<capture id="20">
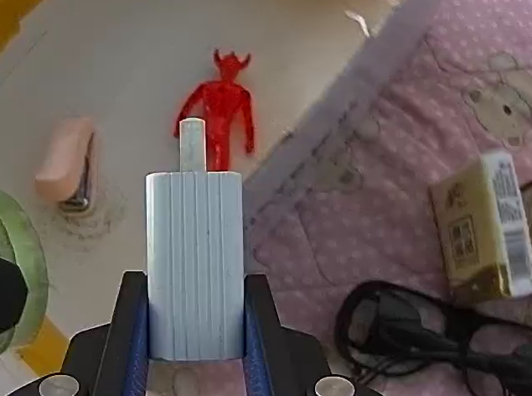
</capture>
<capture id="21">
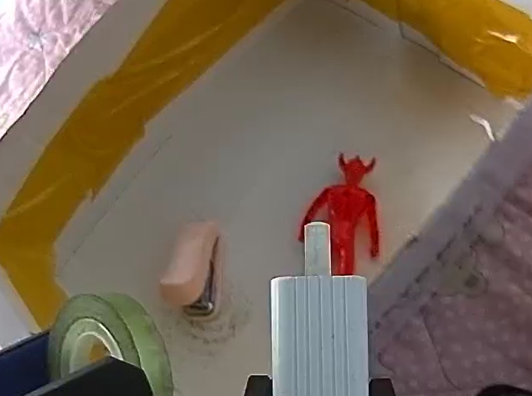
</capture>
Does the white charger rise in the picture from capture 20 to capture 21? no
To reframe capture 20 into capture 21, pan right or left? left
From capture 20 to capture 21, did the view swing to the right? no
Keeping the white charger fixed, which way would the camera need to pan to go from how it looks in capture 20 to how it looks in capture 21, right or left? left
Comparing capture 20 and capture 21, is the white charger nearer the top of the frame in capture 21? no
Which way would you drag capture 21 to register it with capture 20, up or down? up
